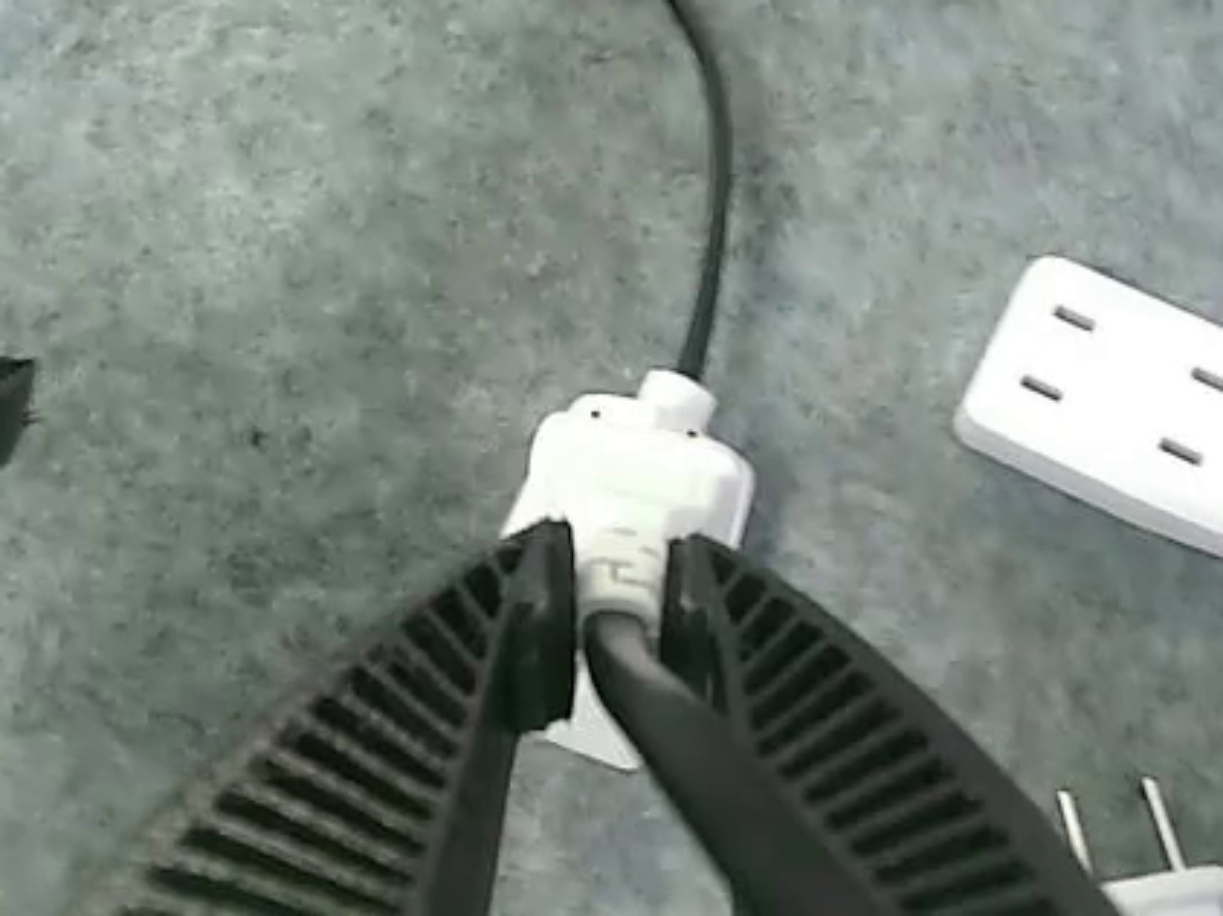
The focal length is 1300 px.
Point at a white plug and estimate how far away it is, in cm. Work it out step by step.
Location: (1111, 395)
Endpoints: (1124, 516), (1214, 324)
Size in the image = √((1214 - 1124)² + (516 - 324)²) = 212 px
Physical size ≈ 3.1 cm
Distance from the camera = focal length · physical size / size in the image = 1300 · 3.1 / 212 = 19.0 cm
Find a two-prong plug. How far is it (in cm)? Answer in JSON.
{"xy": [1178, 908], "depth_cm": 17.8}
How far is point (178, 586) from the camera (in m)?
0.213
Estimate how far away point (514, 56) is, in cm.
23.5
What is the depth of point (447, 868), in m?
0.089
